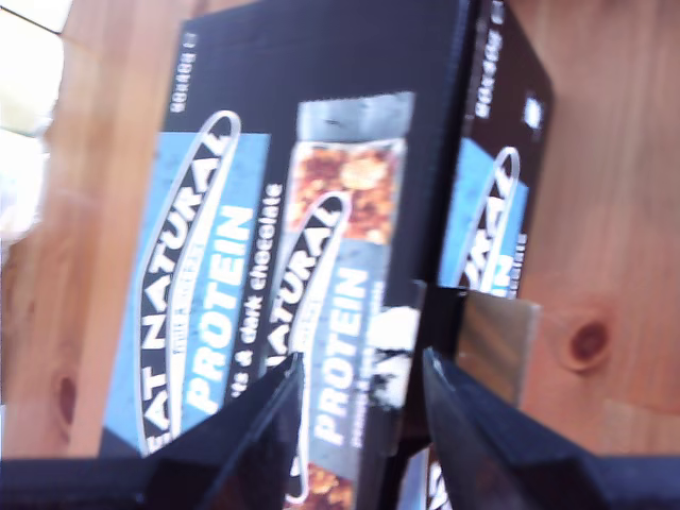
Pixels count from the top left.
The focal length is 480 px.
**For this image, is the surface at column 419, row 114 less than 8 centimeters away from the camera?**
No.

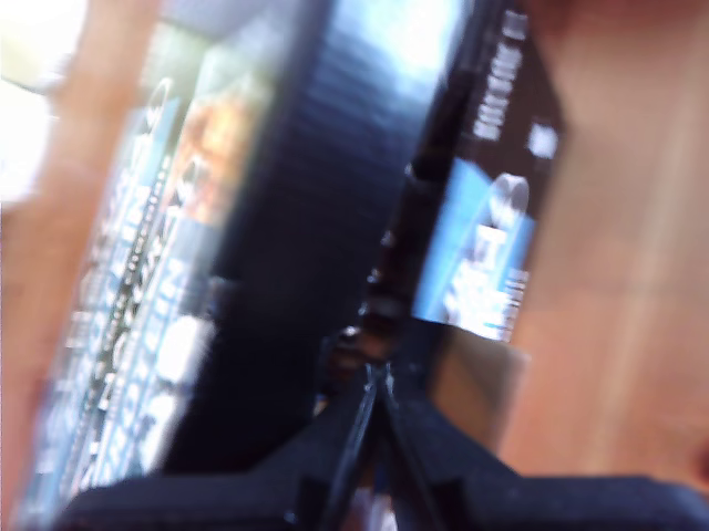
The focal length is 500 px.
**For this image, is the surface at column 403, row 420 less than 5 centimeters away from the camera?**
No.

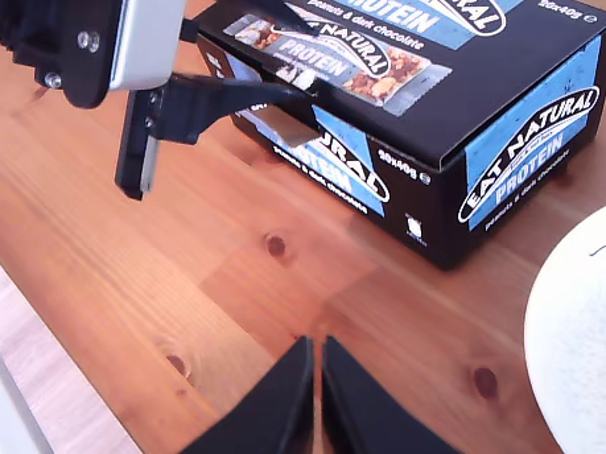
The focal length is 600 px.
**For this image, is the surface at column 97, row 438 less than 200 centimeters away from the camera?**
Yes.

